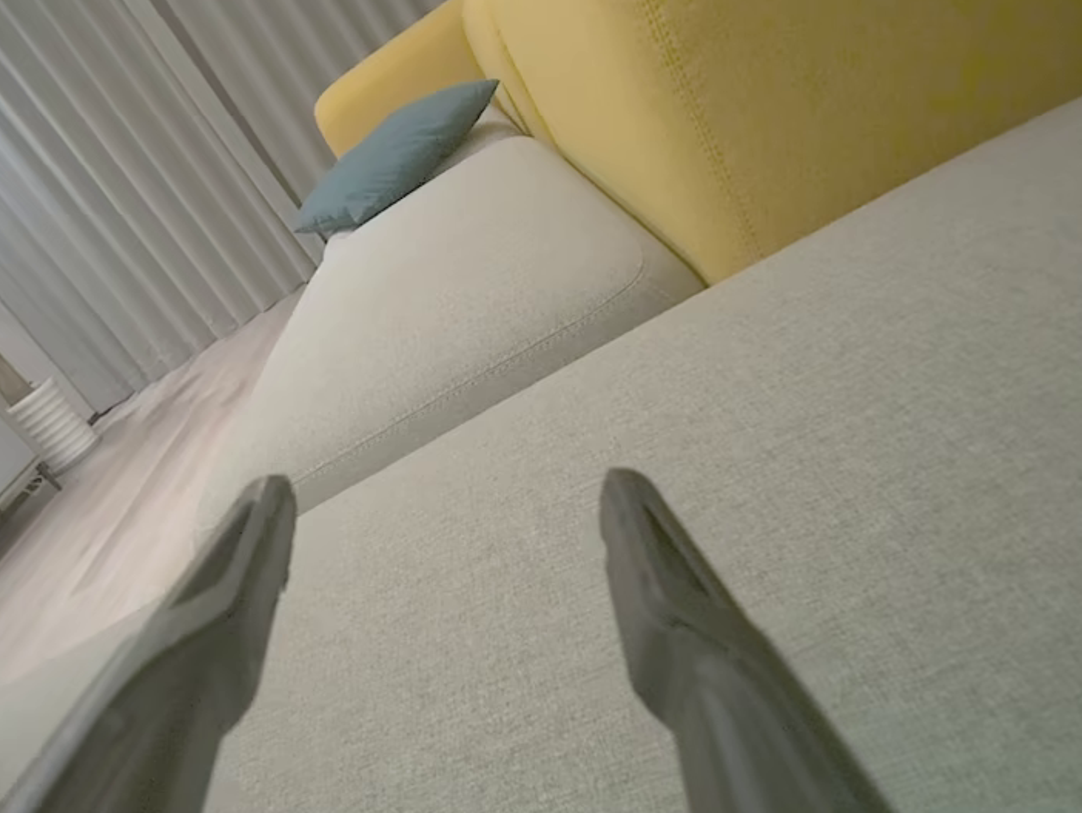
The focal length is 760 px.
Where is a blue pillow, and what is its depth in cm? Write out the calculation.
Position in the image: (412, 141)
Opposite edges: (312, 232), (485, 80)
Size in the image = √((485 - 312)² + (232 - 80)²) = 230 px
Actual size ≈ 52.6 cm
Distance from the camera = focal length × actual size / size in the image = 760 × 52.6 / 230 = 173.8 cm
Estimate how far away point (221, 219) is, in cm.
378.0
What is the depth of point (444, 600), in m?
0.326
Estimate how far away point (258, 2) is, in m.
3.363
